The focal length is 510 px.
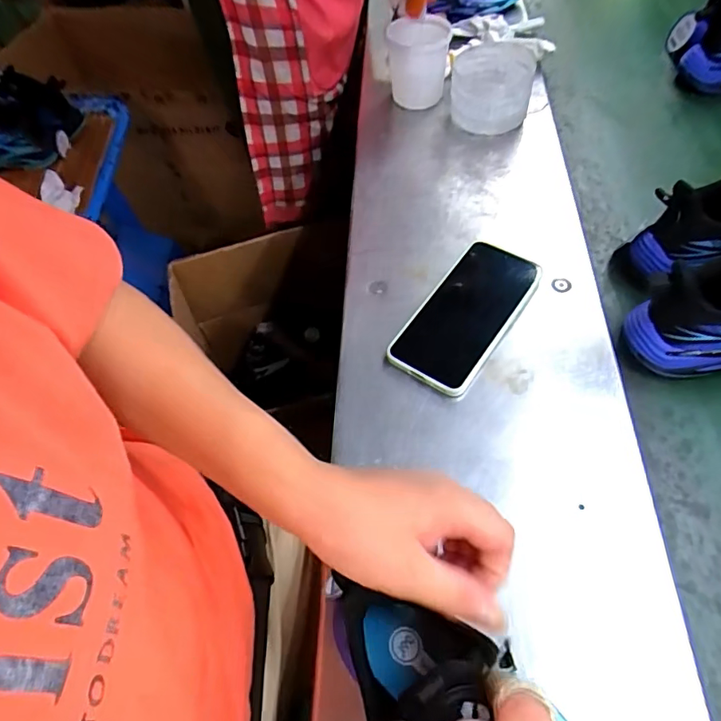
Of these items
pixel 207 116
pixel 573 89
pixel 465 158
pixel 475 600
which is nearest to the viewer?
pixel 475 600

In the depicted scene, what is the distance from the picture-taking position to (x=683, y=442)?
0.410m

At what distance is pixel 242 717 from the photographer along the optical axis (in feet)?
1.004

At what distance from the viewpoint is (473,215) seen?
0.537m

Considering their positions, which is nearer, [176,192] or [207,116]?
[207,116]

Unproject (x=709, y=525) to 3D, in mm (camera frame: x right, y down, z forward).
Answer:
(258, 122, 374)

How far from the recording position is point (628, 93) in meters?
0.683

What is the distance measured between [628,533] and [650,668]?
0.271 feet

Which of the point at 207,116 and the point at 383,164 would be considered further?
the point at 207,116

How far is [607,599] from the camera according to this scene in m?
0.341

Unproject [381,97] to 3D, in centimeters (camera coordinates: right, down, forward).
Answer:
(2.8, -34.9, 67.4)

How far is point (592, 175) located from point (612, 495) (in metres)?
0.385

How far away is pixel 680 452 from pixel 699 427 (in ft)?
0.102

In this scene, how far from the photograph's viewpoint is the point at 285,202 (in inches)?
35.52

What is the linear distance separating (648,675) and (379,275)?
1.237ft

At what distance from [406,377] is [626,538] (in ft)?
0.665

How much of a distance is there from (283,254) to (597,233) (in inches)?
21.14

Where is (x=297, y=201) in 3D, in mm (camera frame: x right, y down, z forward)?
(-113, -283, 902)

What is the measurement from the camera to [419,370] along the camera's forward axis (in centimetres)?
43.2

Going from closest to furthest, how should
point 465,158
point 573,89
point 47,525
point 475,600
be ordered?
point 47,525 → point 475,600 → point 465,158 → point 573,89

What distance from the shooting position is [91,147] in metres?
0.905

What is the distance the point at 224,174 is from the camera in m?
1.222

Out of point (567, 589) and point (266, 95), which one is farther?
point (266, 95)
